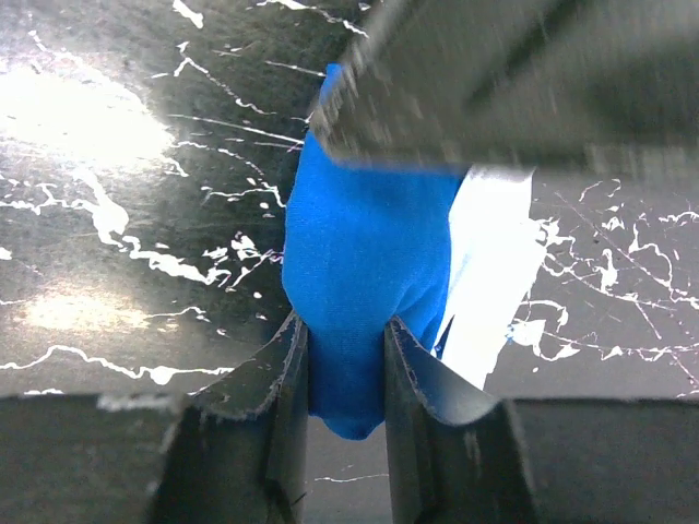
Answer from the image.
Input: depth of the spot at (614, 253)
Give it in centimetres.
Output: 20.0
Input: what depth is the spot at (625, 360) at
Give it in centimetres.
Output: 22.7
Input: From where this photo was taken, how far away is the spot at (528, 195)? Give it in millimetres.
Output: 173
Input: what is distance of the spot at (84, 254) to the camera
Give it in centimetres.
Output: 12.8
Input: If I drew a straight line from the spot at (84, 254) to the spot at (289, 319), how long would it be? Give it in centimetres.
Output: 6.5
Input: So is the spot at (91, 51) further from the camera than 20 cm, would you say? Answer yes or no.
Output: No.
